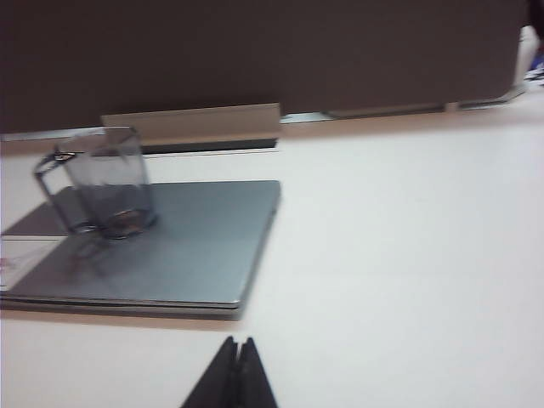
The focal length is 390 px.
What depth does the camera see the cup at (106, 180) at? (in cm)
38.8 centimetres
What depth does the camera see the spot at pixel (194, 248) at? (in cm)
38.7 centimetres
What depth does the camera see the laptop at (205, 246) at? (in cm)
38.8 centimetres
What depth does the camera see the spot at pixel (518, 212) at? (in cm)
40.9 centimetres
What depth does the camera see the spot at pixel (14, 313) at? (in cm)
36.4 centimetres
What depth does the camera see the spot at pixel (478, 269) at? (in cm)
34.1 centimetres
